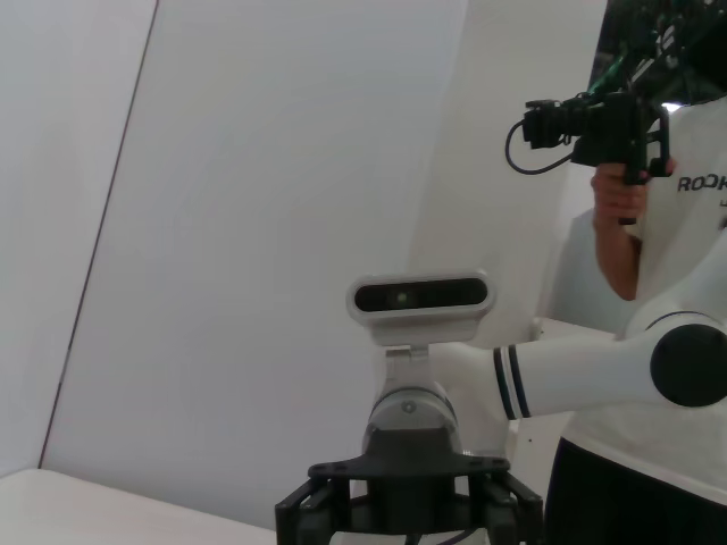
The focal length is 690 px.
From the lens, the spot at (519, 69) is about 185.3 cm away.
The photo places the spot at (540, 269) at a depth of 176.4 cm.
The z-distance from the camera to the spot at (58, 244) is 78.2 cm.
